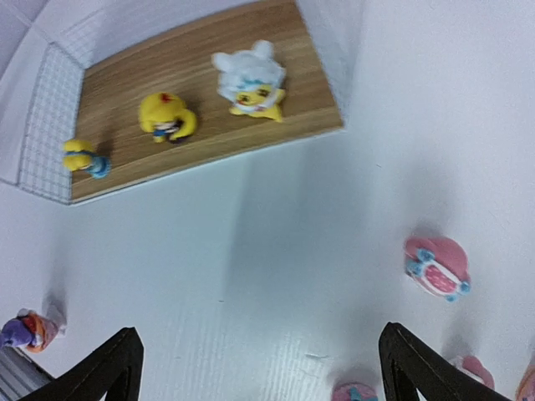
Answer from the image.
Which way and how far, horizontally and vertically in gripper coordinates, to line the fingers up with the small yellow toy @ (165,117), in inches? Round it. left 3, then up 2
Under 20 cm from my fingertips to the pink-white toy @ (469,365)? yes
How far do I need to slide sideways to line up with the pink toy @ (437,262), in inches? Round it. right 4
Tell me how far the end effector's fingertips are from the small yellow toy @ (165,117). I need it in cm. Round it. 18
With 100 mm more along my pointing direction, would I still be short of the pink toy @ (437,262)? no
